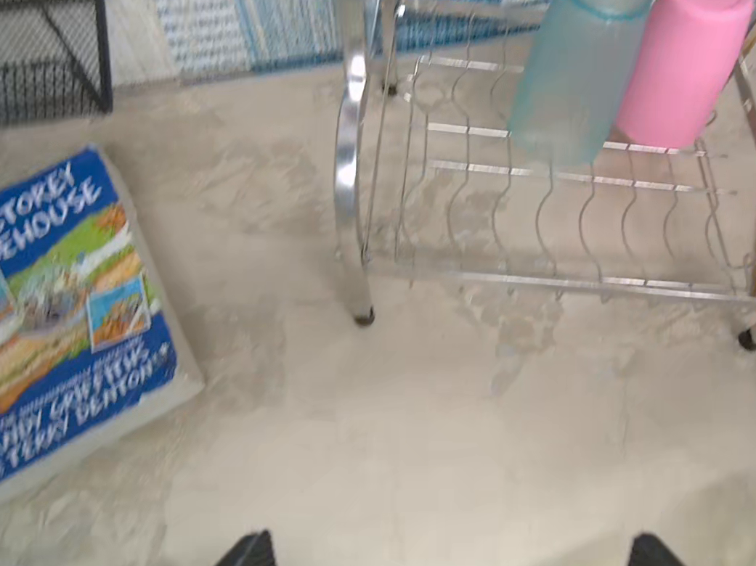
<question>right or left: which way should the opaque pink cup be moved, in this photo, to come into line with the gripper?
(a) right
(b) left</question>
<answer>b</answer>
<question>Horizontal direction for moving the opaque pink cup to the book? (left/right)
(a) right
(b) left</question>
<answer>b</answer>
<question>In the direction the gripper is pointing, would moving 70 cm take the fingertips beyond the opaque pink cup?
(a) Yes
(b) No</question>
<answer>a</answer>
